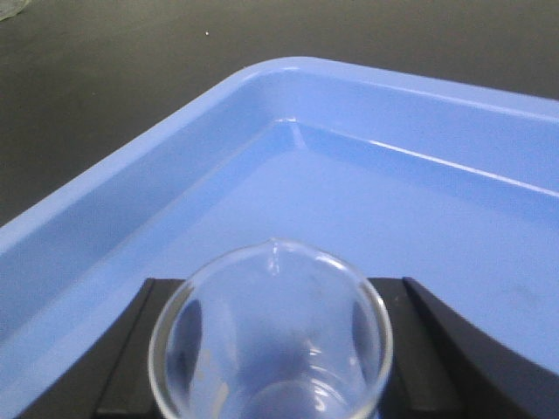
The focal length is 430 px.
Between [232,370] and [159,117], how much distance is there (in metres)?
0.23

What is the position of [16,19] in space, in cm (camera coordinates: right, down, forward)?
(-33.9, -22.6, 55.9)

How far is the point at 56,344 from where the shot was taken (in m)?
0.17

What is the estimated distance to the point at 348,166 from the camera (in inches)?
8.78

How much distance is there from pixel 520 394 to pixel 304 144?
0.601 feet

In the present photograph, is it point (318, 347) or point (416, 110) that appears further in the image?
point (416, 110)

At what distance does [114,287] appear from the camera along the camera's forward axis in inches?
7.20

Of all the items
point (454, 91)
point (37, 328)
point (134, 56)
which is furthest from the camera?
point (134, 56)

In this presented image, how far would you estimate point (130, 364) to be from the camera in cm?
8.4

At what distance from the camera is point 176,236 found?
8.00 inches

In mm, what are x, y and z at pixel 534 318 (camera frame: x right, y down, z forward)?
(89, 43, 152)

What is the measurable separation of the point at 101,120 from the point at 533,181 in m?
0.27

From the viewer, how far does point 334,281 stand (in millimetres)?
104

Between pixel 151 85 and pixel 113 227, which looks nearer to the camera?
pixel 113 227

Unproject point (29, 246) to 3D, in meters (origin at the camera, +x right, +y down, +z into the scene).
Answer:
(-0.096, 0.020, 0.167)

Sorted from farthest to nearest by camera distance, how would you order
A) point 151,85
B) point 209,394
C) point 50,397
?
point 151,85
point 209,394
point 50,397

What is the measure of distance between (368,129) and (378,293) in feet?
0.41

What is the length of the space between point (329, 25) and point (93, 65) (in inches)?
8.54

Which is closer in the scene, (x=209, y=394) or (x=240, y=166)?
(x=209, y=394)

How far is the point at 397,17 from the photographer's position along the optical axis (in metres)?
0.38

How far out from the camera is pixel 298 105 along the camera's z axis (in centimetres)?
23.6

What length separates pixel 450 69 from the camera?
0.29 meters

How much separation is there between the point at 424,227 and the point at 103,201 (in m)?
0.14
